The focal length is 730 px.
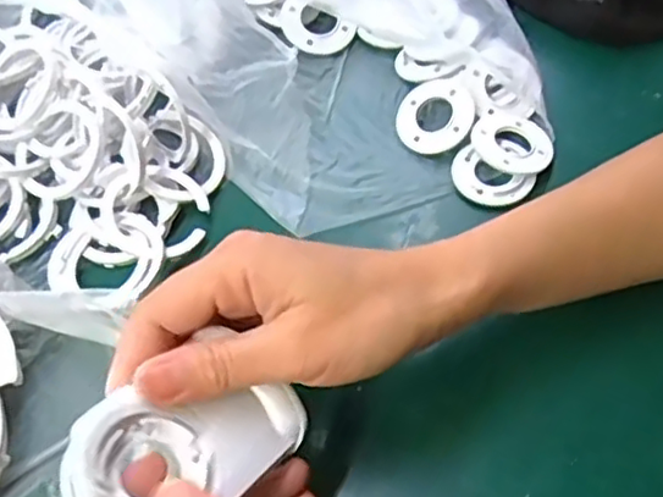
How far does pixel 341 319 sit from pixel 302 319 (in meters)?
0.014

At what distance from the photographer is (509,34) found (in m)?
0.427

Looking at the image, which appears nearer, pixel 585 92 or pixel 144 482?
pixel 144 482

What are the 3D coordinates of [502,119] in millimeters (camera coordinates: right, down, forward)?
(97, -73, 411)

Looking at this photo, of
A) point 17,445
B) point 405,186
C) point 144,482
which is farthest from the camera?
point 405,186

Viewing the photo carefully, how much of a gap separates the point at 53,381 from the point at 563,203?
0.249 metres

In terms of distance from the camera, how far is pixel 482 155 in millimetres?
392

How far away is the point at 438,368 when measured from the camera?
13.19 inches

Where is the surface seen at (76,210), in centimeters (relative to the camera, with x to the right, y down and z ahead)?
(-12.9, -1.8, 40.8)

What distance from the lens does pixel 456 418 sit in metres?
0.323

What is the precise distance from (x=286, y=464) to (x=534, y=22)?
0.316 meters

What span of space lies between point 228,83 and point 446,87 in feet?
0.384

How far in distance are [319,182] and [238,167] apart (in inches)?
1.78

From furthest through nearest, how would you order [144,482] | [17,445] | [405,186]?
[405,186] → [17,445] → [144,482]

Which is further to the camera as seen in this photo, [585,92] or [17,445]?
[585,92]

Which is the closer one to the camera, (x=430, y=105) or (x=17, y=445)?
(x=17, y=445)

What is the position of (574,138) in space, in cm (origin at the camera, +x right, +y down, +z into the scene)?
(14.2, -6.4, 41.5)

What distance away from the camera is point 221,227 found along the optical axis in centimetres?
40.1

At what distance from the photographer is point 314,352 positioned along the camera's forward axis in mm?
267

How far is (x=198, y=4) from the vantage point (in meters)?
0.397

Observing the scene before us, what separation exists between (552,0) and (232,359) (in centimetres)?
31.4

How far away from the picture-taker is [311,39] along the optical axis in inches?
18.24

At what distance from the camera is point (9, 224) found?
0.407 meters
